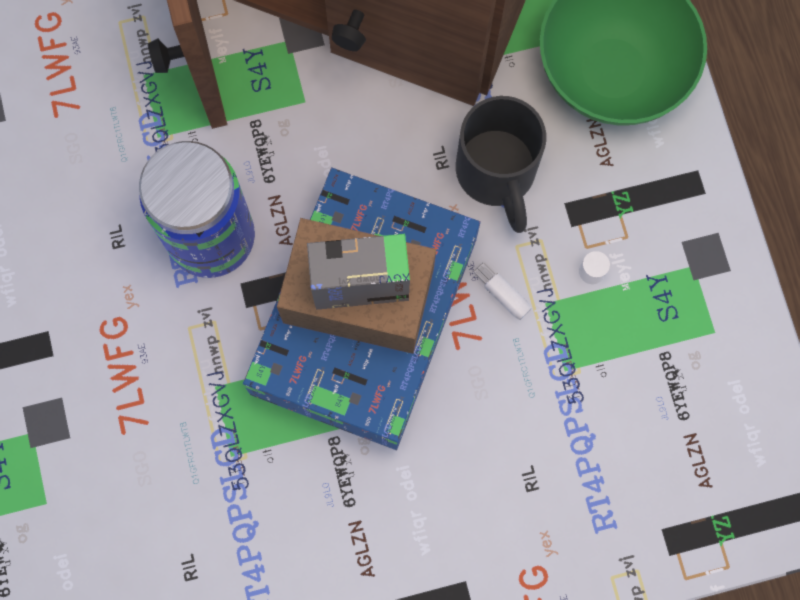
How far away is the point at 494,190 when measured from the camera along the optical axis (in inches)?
42.42

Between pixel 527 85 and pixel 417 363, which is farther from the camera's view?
pixel 527 85

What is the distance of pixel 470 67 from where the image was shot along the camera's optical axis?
106.0 centimetres

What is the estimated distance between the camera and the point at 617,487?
3.499 feet

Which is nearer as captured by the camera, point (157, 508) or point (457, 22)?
point (457, 22)

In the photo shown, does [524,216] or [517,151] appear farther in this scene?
[517,151]

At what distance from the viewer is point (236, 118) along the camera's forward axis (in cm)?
113.5

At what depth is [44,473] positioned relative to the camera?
1.066 meters

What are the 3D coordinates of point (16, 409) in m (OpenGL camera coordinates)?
(-0.315, -0.090, -1.077)

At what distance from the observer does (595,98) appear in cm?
113.6

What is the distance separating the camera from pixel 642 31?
1145 mm

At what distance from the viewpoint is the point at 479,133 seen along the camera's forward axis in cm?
112.6

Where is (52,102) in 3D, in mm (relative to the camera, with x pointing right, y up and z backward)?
(-301, 171, -1137)

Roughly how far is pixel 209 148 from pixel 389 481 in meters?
0.305

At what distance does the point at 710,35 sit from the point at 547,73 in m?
1.144

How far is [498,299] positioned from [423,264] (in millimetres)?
130

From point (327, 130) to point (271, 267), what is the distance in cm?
13.0
